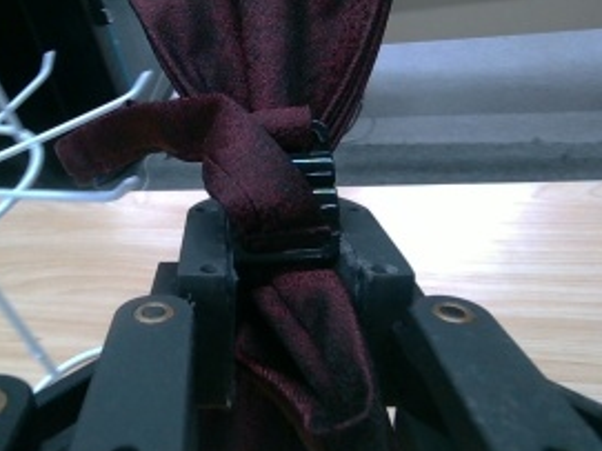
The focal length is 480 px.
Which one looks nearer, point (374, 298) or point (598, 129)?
point (374, 298)

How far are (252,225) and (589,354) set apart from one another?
12.19 inches

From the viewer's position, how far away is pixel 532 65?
186.4cm

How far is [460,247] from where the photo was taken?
15.68 inches

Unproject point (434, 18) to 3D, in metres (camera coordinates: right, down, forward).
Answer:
(0.363, -0.571, 1.373)

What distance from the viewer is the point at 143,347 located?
61 mm

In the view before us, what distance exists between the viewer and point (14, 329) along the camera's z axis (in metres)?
0.376

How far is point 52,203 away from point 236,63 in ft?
1.554

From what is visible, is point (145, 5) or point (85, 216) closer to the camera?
point (145, 5)

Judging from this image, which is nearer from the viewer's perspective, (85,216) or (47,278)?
(47,278)

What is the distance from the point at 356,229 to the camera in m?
0.094

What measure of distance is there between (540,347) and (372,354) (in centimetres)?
28.8

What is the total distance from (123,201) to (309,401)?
45.6cm

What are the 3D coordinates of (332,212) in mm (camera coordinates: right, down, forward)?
(6, -3, 94)

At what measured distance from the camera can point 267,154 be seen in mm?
88

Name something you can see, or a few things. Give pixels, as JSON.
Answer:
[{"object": "dark red bow tie", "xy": [267, 89]}]

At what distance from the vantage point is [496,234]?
40.4 centimetres

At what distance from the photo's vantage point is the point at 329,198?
3.76 inches
